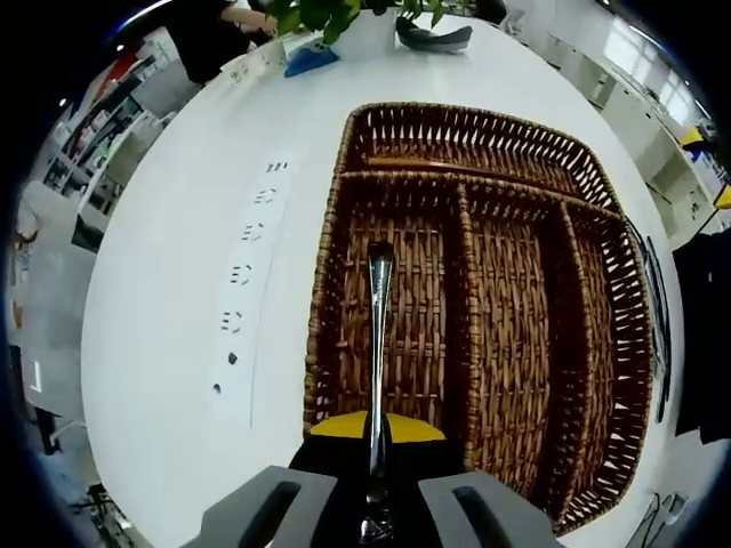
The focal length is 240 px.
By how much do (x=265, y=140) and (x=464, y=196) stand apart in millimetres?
267

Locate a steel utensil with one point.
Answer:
(379, 343)

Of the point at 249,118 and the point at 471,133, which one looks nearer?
the point at 471,133

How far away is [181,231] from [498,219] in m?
0.347

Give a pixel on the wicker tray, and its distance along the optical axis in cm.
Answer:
(323,274), 12.4 cm

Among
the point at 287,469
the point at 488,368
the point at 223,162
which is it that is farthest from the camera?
the point at 223,162

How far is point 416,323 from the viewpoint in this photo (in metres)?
0.155

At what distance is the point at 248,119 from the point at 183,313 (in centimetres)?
31.6

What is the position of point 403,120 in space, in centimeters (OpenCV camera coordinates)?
(2.3, -15.9, 17.7)

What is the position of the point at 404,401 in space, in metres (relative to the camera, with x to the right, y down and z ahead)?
(0.017, 0.068, 0.143)

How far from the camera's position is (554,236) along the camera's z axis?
14.2 centimetres

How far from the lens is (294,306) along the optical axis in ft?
0.576

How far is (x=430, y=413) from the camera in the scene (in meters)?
0.139

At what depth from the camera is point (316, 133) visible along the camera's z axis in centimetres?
23.2

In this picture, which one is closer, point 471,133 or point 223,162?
point 471,133

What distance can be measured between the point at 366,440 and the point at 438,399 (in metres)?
0.082

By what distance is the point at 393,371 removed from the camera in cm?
14.8

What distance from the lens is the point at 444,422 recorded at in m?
0.136

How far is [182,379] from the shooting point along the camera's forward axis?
16.9cm
